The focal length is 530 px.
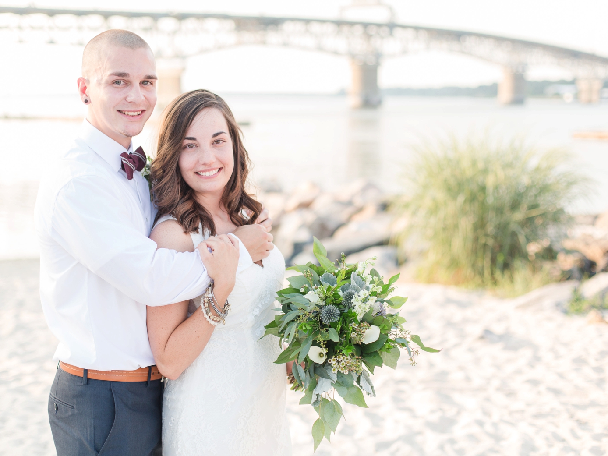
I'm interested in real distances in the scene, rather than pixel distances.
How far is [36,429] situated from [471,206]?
487 cm

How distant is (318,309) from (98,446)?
90 centimetres

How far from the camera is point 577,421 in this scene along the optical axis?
344 cm

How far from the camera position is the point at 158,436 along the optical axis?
2015 mm

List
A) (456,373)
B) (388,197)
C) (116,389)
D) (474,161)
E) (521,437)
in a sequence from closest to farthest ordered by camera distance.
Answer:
(116,389) < (521,437) < (456,373) < (474,161) < (388,197)

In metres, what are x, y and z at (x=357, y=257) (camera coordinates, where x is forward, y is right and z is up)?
(7.45, 0.75, -0.42)

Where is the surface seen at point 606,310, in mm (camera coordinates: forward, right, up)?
(5302, 3010, -818)

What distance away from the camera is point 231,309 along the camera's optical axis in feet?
6.56

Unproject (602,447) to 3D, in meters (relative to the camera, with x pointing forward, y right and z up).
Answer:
(3.13, 1.75, -1.29)

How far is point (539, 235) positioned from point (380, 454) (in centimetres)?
405

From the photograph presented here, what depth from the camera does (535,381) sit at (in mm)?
4021

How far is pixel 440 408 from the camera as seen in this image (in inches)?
146

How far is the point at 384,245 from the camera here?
7.69 metres

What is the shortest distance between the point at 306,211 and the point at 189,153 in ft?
27.6

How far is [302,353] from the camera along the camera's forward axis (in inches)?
73.5

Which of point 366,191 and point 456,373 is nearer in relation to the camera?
point 456,373

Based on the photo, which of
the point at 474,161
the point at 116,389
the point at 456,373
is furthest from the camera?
the point at 474,161

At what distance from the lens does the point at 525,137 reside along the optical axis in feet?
22.7

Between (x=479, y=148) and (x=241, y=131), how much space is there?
5.15m

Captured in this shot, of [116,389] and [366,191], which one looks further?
[366,191]

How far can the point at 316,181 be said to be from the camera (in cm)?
1838

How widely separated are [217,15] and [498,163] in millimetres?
69769

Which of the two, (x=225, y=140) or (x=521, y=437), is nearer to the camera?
(x=225, y=140)
